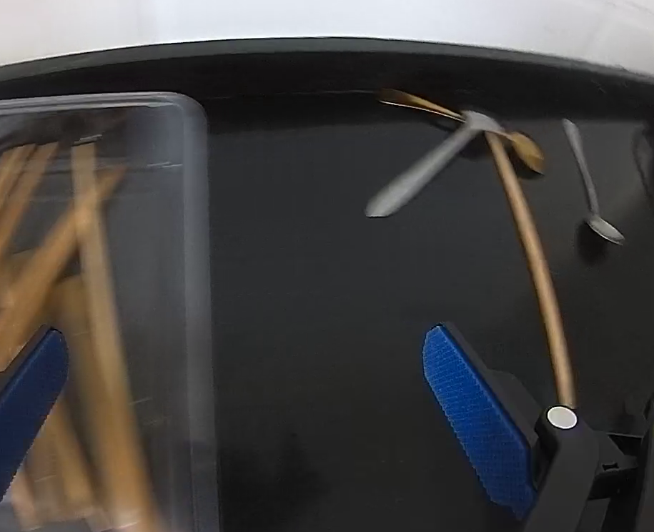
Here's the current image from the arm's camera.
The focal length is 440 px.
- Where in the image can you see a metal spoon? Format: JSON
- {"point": [590, 189]}
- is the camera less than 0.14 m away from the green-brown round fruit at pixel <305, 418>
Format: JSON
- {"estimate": null}
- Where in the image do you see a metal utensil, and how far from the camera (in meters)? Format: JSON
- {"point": [425, 168], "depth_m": 0.32}
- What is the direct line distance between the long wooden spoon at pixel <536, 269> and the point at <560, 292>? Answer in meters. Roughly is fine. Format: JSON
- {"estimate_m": 0.03}
